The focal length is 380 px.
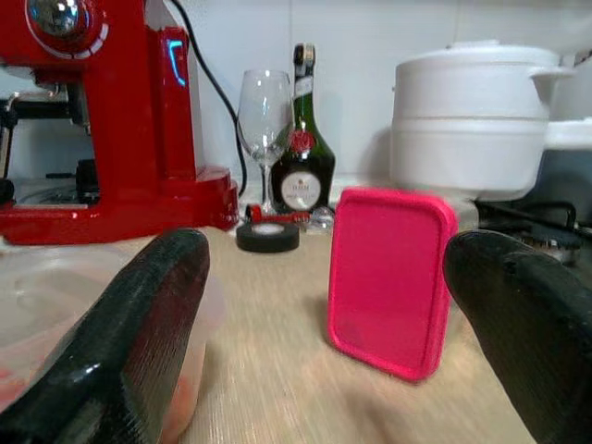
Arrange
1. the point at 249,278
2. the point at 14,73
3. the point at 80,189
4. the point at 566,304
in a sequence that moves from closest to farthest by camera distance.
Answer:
the point at 566,304, the point at 249,278, the point at 14,73, the point at 80,189

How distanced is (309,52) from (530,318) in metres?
0.53

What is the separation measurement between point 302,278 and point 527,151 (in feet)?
1.06

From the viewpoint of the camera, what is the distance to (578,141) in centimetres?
45.2

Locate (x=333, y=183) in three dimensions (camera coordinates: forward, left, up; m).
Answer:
(0.661, -0.069, 0.057)

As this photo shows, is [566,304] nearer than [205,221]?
Yes

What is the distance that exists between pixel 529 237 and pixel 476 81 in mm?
192

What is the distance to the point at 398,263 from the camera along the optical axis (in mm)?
180

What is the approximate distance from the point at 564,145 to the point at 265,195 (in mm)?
384

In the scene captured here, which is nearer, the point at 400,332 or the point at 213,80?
the point at 400,332

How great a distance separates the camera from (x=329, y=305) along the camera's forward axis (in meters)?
0.21

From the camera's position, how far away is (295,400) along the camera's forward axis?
17.4 centimetres

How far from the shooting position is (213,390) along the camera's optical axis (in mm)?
179

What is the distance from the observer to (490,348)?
0.08 m

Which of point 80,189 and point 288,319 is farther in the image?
point 80,189

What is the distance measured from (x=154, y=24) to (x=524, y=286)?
0.46 meters

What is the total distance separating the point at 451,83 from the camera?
0.44 meters

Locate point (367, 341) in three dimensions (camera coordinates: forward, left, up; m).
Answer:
(0.196, -0.039, -0.066)

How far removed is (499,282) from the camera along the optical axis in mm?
77

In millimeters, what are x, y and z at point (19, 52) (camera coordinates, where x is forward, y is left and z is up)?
(379, 278, 165)

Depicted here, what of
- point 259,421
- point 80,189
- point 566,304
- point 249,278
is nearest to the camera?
point 566,304

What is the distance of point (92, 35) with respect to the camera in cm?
38.1

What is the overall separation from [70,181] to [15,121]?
0.14 m
